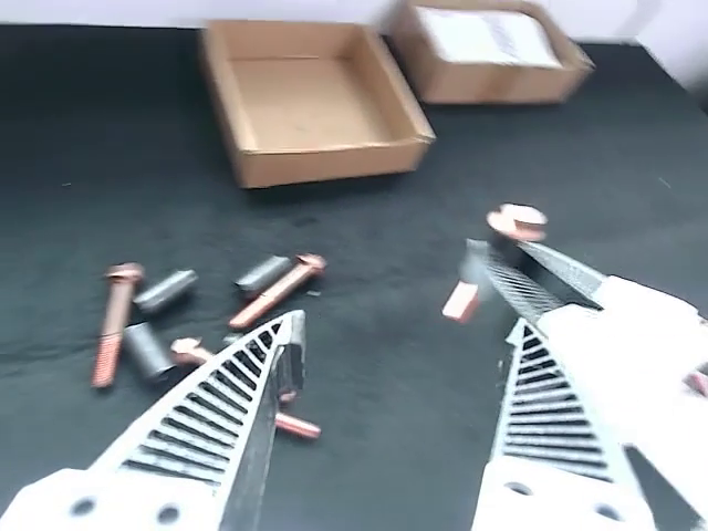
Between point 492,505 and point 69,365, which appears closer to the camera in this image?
point 492,505

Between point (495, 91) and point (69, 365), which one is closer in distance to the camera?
point (69, 365)

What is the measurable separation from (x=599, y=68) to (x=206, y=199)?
0.53 m

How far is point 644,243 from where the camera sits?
18.49 inches

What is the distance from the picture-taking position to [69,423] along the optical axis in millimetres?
267

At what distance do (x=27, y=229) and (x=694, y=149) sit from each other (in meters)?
0.68

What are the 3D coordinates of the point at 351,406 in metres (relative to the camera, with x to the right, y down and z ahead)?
(0.005, 0.092, 0.317)

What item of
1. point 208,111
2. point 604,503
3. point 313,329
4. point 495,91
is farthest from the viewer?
point 495,91

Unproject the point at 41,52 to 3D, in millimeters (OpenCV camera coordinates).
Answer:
(-238, -164, 395)

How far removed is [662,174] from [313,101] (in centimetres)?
38.5

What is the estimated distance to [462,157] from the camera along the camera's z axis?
46.8cm

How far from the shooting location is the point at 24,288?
0.30 m

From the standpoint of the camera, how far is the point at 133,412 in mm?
279

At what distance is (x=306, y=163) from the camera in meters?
0.38

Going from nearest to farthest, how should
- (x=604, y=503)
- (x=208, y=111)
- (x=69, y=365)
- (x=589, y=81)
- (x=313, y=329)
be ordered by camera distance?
(x=604, y=503) → (x=69, y=365) → (x=313, y=329) → (x=208, y=111) → (x=589, y=81)

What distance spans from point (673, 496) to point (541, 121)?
0.36 m

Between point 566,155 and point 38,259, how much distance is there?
473mm

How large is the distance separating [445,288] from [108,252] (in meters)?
0.24

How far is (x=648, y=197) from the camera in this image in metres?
0.51

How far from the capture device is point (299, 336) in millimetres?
118

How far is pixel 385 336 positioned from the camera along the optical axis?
1.149 ft

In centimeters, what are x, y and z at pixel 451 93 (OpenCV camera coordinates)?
(10.4, -16.1, 48.4)
